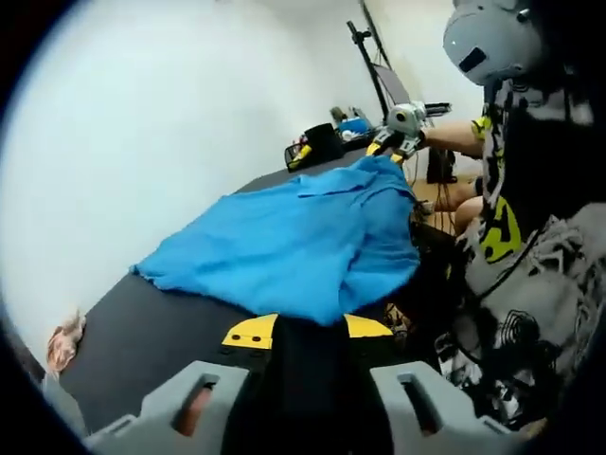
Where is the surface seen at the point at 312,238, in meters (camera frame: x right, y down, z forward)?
(0.007, 0.011, 0.221)

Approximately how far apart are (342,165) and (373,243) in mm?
454

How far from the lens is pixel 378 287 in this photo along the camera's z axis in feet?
0.47

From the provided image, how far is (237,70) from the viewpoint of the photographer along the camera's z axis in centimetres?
84.6

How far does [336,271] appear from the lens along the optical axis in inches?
6.10

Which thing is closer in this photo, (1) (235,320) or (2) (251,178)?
(1) (235,320)

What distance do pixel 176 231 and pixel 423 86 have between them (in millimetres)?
2697

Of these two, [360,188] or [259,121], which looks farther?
[259,121]

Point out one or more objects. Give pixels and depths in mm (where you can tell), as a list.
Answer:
- rumpled bright blue cloth (294,246): 218 mm
- long dark grey table (143,333)

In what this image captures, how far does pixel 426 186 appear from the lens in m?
2.05

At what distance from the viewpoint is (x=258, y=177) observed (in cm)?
100.4

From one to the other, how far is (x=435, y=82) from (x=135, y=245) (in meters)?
2.91

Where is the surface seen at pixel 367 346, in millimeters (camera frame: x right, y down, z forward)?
(26, 49, 71)

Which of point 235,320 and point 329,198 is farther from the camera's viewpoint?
point 329,198

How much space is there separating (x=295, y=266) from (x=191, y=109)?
2.853ft

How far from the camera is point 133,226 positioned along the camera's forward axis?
47.4 centimetres

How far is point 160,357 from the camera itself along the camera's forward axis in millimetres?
122

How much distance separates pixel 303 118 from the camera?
4.792 ft
